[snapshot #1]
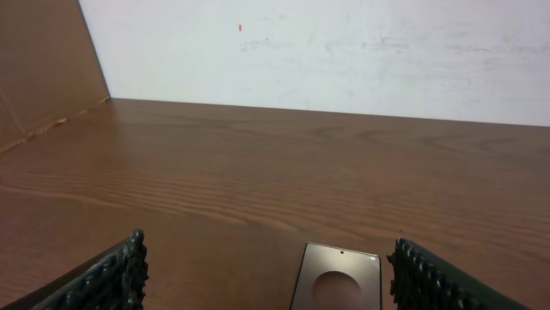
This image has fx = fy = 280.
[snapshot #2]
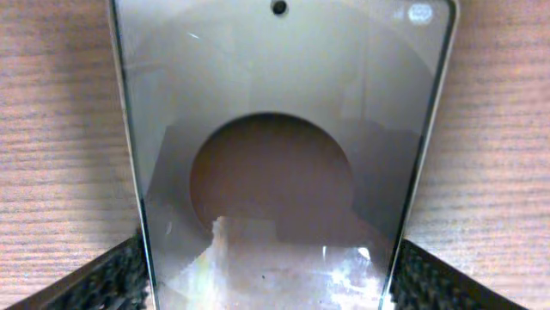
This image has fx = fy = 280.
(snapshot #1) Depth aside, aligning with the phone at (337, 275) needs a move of 6.0cm right and 15.2cm down.
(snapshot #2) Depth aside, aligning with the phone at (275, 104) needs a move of 0.1cm right and 5.3cm up.
